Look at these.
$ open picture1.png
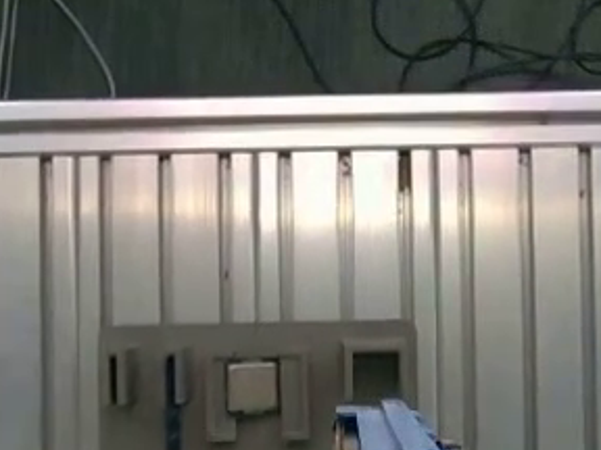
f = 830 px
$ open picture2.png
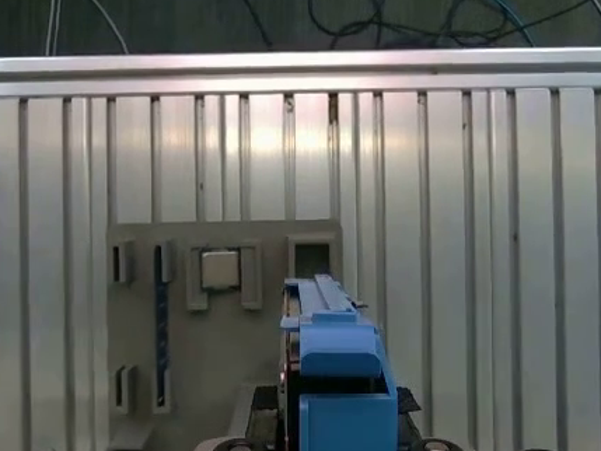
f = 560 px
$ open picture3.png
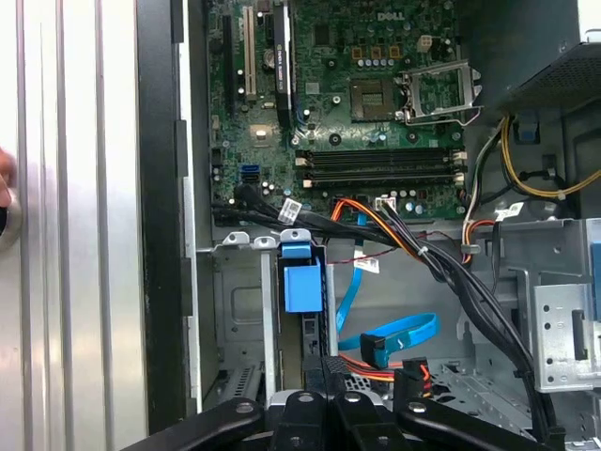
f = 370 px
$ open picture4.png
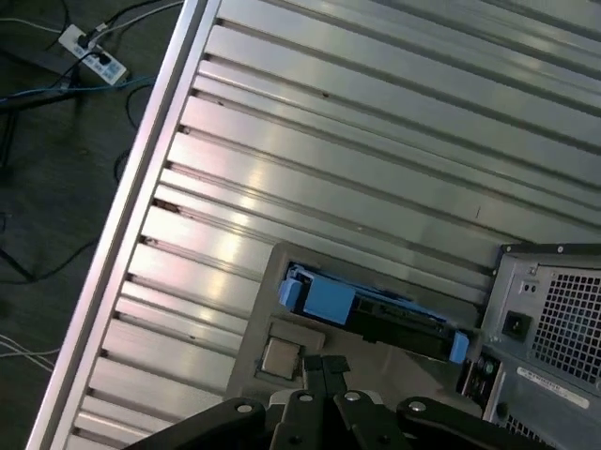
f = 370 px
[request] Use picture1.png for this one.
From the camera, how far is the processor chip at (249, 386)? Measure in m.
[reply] 0.530
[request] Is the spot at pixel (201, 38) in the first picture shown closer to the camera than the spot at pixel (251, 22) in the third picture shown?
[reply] No.
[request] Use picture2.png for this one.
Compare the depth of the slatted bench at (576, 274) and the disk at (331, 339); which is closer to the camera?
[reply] disk
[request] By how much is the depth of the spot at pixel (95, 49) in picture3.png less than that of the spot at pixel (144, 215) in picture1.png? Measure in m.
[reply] 0.182
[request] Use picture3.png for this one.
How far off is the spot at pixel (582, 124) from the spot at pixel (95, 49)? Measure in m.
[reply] 0.487
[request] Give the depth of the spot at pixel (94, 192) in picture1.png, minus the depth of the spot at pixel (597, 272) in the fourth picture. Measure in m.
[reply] 0.292
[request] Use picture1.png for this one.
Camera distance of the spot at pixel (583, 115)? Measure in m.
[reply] 0.549
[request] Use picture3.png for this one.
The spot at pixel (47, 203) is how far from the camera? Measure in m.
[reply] 0.373
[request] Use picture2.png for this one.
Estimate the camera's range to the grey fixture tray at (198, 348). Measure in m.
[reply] 0.491
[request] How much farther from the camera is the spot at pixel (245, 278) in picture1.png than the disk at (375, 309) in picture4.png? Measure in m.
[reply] 0.331
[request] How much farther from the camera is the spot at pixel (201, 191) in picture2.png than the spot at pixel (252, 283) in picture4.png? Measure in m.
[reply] 0.124
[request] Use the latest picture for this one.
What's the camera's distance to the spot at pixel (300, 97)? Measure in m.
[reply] 0.388
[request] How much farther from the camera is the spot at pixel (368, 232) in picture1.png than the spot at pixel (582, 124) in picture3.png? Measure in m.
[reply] 0.204
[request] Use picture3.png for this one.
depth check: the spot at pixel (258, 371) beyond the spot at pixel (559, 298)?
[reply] Yes.
